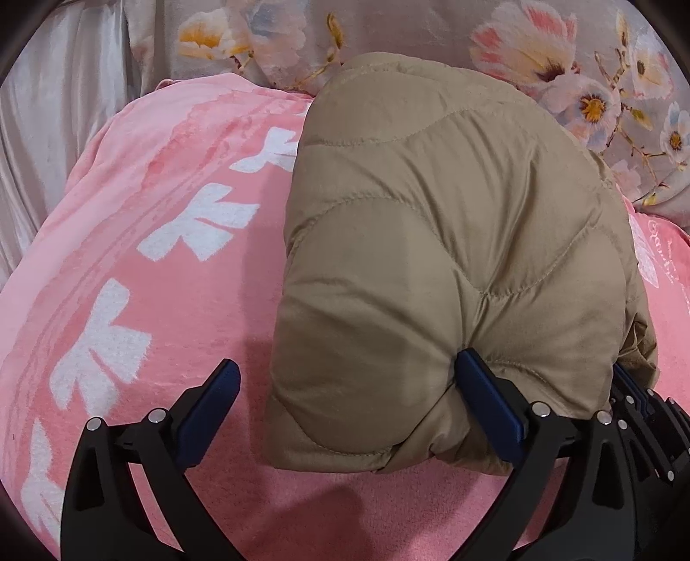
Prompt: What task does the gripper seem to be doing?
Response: Handling or folding a quilted garment

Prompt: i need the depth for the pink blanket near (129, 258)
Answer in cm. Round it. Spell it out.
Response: eighteen centimetres

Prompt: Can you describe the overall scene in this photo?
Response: A puffy tan quilted item, which looks like a folded jacket, rests on a pink blanket with white bow shapes. Behind it is a greyish fabric printed with flowers. Black gripper fingers with dark blue pads reach in from the bottom, and one of them presses against the tan item.

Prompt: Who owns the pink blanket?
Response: The photo doesn't show who owns it, so I can't tell.

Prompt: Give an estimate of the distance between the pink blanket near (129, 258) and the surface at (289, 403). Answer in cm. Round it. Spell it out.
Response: twenty-one centimetres

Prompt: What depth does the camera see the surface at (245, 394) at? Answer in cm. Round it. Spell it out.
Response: thirteen centimetres

